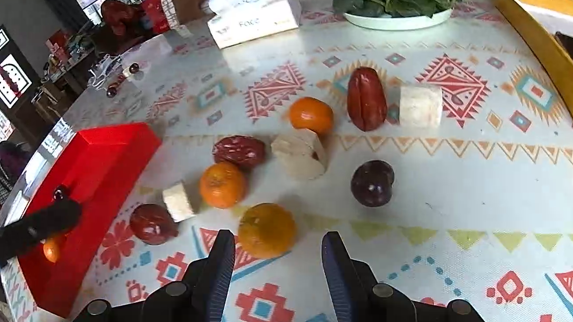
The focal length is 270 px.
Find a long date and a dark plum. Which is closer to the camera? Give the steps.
Long date: pixel (366, 104), depth ≈ 17.8 cm
Dark plum: pixel (372, 188), depth ≈ 14.6 cm
Depths: 14.6 < 17.8
Closer: dark plum
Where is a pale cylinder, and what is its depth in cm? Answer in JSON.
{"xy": [421, 106], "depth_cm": 15.9}
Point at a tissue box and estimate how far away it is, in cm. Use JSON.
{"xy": [252, 11], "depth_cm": 36.1}
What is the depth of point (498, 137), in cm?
15.0
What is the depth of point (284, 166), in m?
0.192
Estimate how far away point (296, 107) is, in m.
0.200
